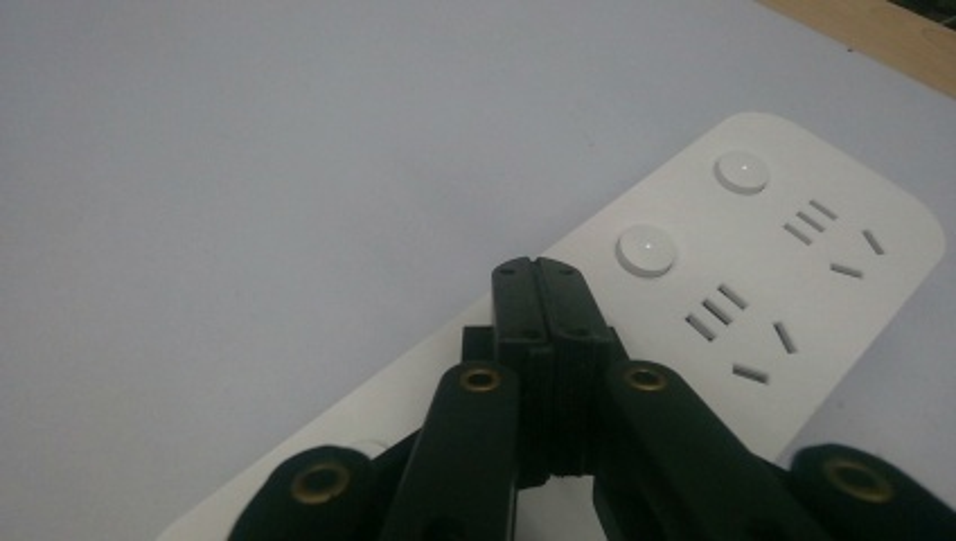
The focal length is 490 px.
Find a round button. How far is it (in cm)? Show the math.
Position in the image: (645, 249)
Opposite edges: (618, 237), (673, 265)
Size in the image = sqrt((673 - 618)**2 + (265 - 237)**2) = 62 px
Real size ~ 1.5 cm
Distance = focal length * real size / size in the image = 490 * 1.5 / 62 = 11.9 cm
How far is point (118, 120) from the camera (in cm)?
19.2
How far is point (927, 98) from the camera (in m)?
0.208
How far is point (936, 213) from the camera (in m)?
0.177
